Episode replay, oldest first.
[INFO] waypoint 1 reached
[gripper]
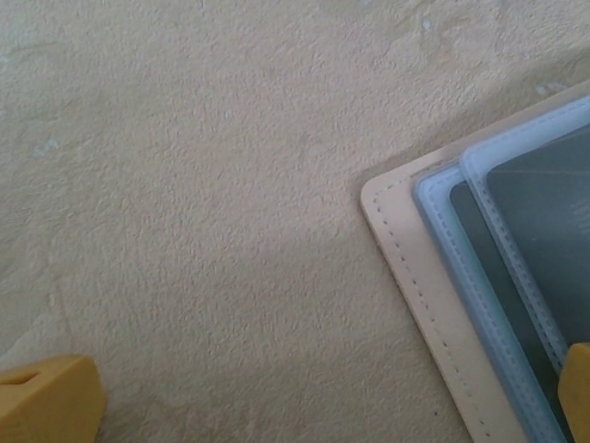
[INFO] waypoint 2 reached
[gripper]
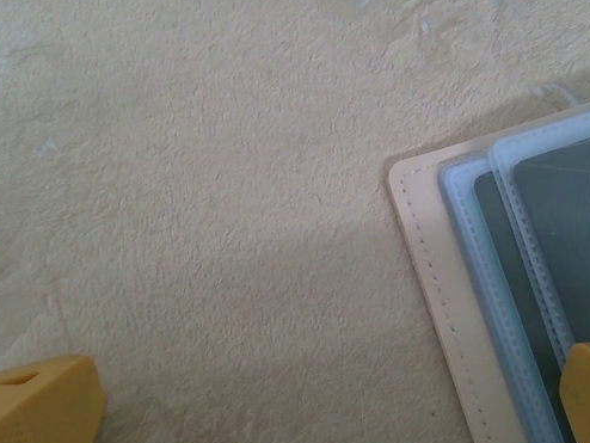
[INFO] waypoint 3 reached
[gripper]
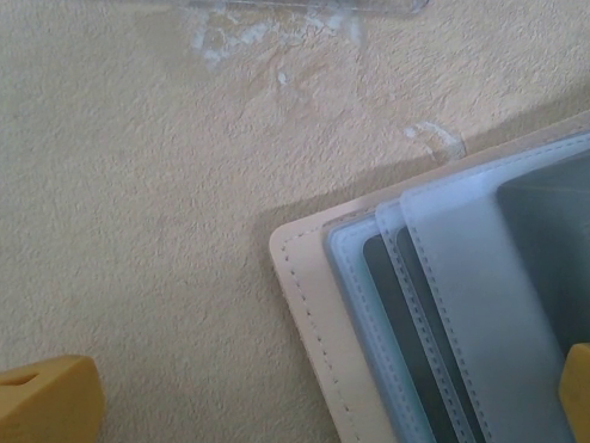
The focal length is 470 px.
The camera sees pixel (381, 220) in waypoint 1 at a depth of 10.8 cm.
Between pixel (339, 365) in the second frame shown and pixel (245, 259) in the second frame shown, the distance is 3.1 cm.
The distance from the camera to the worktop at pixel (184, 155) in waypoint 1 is 10.9 cm.
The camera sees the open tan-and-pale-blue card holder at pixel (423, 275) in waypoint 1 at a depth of 10.6 cm.
